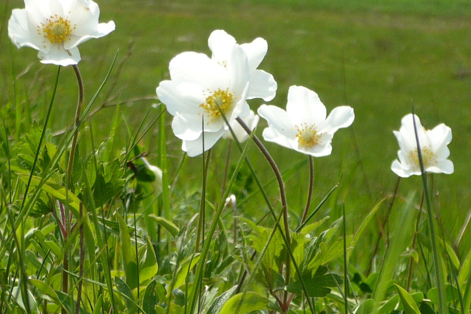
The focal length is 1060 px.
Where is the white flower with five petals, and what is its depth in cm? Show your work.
Location: (215, 92)
Edges: (177, 136), (260, 38)
Span in the image = √((260 − 177)² + (136 − 38)²) = 128 px
Physical span ≈ 6.6 cm
Depth = focal length × physical span / span in the image = 1060 × 6.6 / 128 = 54.7 cm
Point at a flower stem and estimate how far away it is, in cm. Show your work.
Location: (276, 172)
Edges: (239, 116), (289, 251)
Span in the image = √((289 − 239)² + (251 − 116)²) = 144 px
Physical span ≈ 6.8 cm
Depth = focal length × physical span / span in the image = 1060 × 6.8 / 144 = 50.1 cm
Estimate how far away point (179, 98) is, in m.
0.548
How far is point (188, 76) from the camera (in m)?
0.553
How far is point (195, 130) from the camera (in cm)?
54.3
